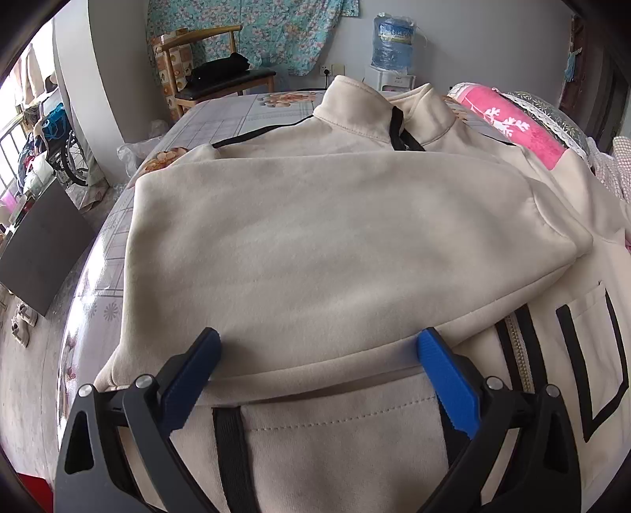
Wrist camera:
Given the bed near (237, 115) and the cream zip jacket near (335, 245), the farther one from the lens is the bed.
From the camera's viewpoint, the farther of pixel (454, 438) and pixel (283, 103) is pixel (283, 103).
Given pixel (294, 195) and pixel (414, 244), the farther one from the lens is pixel (294, 195).
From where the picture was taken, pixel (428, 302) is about 0.116 metres away.
